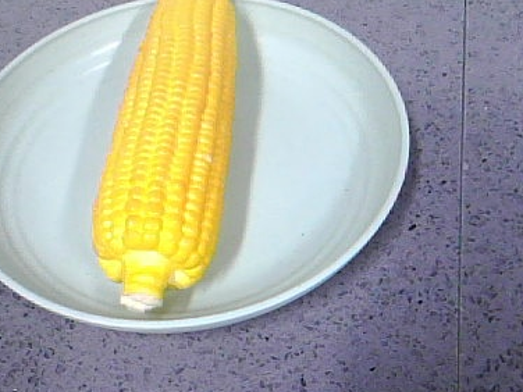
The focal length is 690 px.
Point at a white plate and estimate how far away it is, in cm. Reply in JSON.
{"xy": [319, 156], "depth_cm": 30.4}
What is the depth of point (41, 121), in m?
0.329
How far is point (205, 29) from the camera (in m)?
0.298
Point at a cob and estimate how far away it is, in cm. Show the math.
Location: (162, 191)
Edge pixels: (114, 131), (229, 152)
Size in pixels = √((229 - 114)² + (152 - 131)²) = 117 px
Real size ≈ 4.7 cm
Distance = focal length · real size / size in pixels = 690 · 4.7 / 117 = 27.7 cm
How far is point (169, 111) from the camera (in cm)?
27.0
